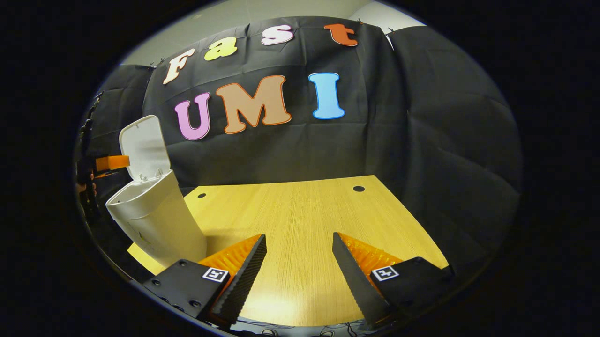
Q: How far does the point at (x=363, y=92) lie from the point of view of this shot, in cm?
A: 58.2 centimeters
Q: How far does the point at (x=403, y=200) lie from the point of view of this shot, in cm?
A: 78.6 centimeters
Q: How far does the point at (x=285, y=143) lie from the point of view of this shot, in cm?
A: 73.7 centimeters
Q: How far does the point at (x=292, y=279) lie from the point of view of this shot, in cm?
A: 28.9 centimeters
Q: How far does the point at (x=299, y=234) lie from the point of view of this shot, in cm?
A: 43.8 centimeters
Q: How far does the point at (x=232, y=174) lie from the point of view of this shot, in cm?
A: 82.5 centimeters
